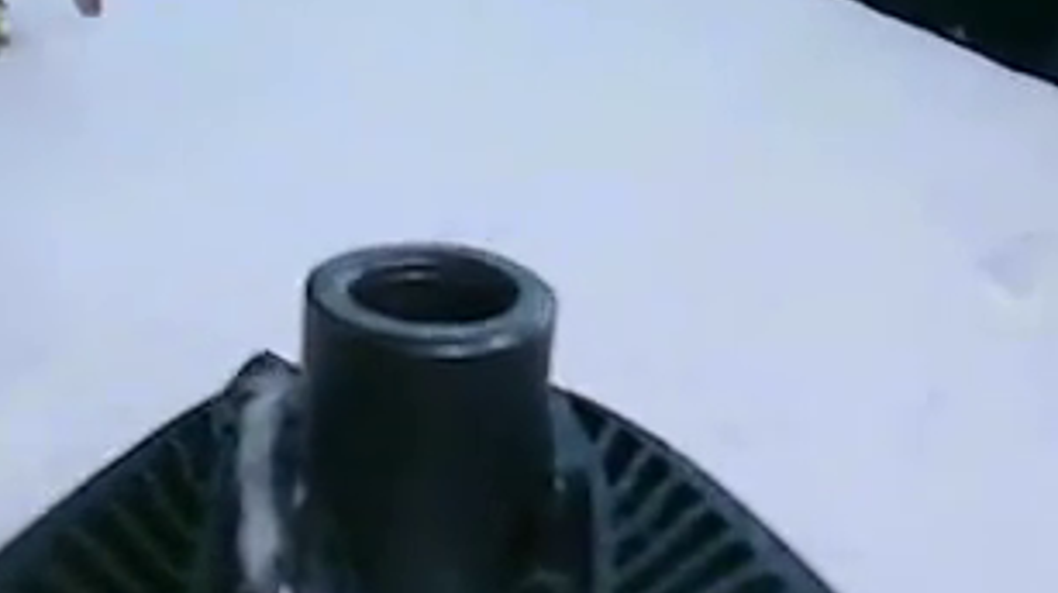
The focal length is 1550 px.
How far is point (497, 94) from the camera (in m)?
0.42
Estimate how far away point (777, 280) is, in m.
0.37
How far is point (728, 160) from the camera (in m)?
0.41
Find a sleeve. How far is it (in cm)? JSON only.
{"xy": [422, 515], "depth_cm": 12.1}
